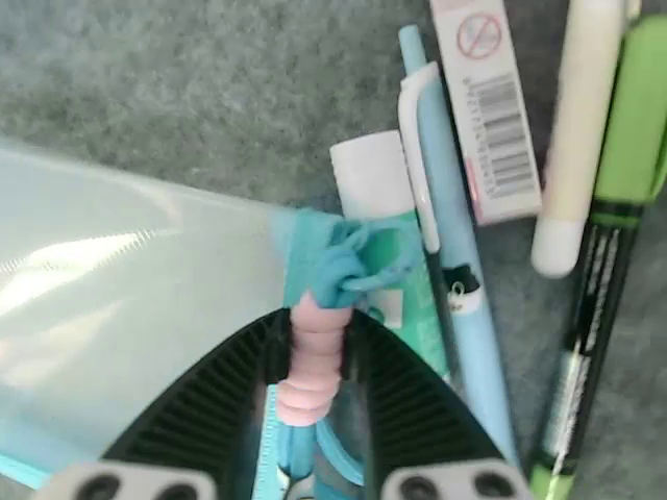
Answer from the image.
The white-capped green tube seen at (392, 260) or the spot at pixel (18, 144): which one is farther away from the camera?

the spot at pixel (18, 144)

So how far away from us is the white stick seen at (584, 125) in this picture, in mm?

123 millimetres

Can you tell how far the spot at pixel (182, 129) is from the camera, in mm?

167 millimetres

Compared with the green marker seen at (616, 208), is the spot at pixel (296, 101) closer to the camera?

nope

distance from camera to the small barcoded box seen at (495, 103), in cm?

12.6 centimetres

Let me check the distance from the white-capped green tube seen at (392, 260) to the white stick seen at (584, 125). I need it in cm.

6.1 centimetres

